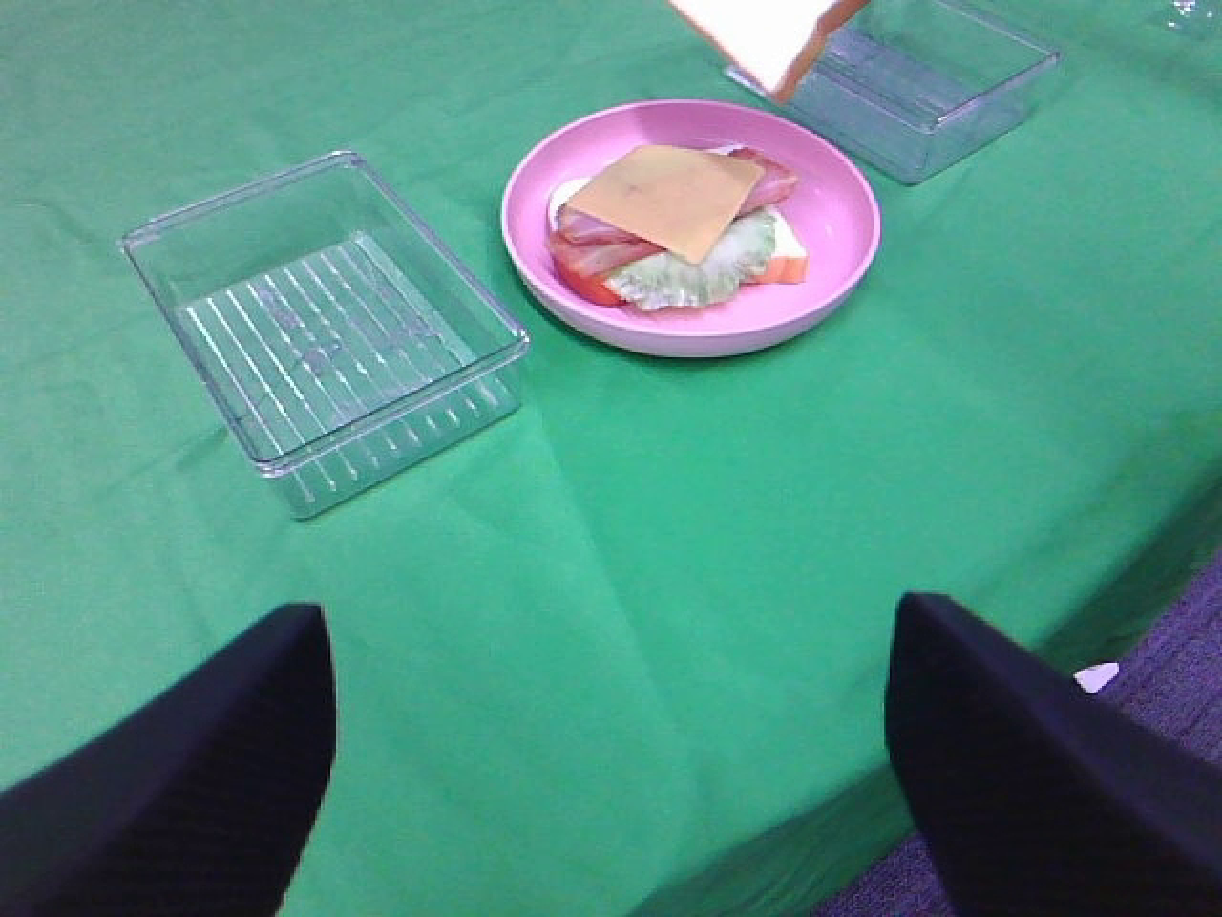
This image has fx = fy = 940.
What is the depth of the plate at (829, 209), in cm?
51.8
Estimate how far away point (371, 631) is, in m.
0.393
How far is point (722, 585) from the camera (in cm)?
40.6
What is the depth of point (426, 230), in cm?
48.9
